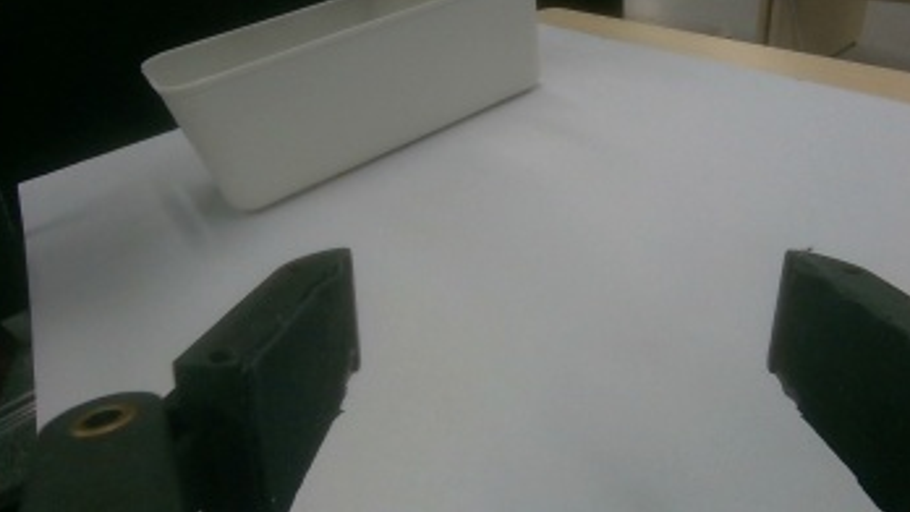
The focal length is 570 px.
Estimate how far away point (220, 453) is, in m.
0.066
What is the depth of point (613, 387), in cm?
23.1
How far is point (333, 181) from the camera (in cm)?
40.3
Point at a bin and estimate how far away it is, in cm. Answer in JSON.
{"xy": [356, 74], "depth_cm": 37.6}
